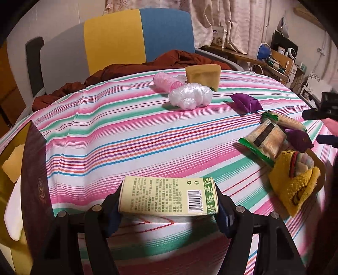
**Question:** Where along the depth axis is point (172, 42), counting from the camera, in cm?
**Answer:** about 67.3 centimeters

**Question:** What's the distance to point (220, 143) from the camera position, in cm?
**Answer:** about 16.2 centimeters

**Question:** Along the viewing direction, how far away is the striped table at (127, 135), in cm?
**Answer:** about 16.8 centimeters

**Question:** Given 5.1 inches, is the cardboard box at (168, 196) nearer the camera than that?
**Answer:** yes

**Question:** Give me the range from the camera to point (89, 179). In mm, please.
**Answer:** about 128 millimeters

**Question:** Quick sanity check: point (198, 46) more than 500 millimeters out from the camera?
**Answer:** yes

